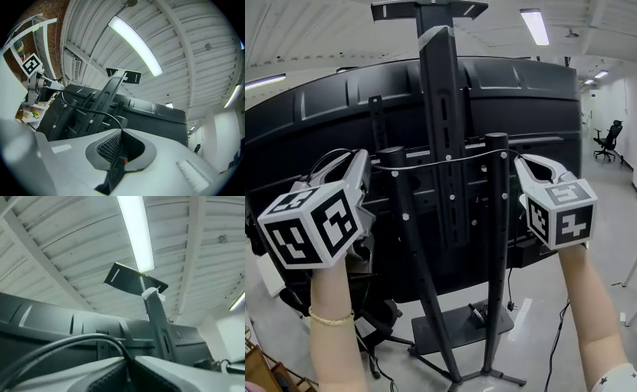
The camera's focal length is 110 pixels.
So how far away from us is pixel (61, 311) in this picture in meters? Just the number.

0.29

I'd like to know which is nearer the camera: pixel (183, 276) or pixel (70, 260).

pixel (70, 260)

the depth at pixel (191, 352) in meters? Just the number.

0.40

